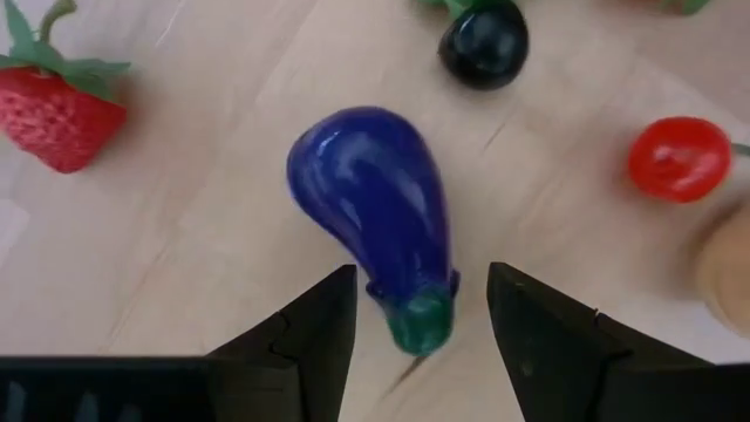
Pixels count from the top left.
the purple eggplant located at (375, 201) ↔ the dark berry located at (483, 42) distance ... 5.4 cm
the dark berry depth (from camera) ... 10.4 cm
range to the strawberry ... 10.3 cm
